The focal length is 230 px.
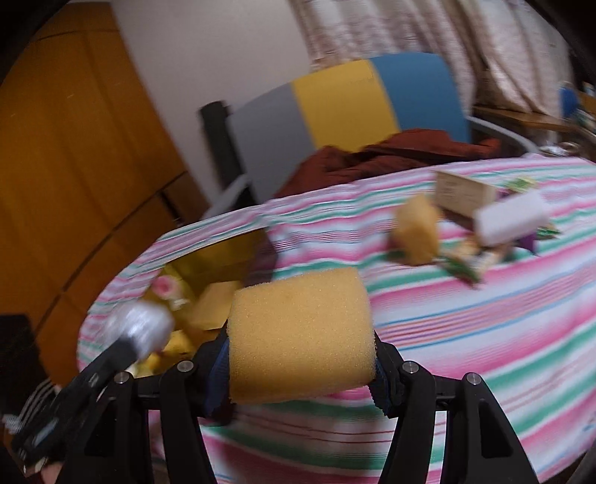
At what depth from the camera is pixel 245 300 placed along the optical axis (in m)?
0.11

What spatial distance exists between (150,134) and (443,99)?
5.252ft

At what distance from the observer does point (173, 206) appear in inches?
46.82

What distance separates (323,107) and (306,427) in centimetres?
106.8

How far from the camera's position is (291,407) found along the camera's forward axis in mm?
174

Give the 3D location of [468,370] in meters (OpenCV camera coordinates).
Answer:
(0.141, 0.090, 0.133)

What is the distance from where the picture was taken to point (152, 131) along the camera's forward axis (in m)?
1.05

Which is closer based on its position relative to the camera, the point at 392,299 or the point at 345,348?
the point at 345,348

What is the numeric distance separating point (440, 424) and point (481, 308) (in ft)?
0.38

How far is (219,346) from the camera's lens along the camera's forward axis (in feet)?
0.29

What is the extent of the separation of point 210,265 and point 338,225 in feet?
0.82

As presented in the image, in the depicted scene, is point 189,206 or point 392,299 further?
point 189,206

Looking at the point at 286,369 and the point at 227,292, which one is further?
the point at 227,292

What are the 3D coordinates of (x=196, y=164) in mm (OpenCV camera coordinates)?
(-689, -663, 1370)

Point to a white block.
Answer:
[512, 219]

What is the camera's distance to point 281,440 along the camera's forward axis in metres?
0.15

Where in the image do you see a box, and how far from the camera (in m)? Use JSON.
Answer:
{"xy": [463, 191], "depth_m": 0.236}

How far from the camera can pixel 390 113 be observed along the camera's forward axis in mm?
778

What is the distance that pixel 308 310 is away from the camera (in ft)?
0.32
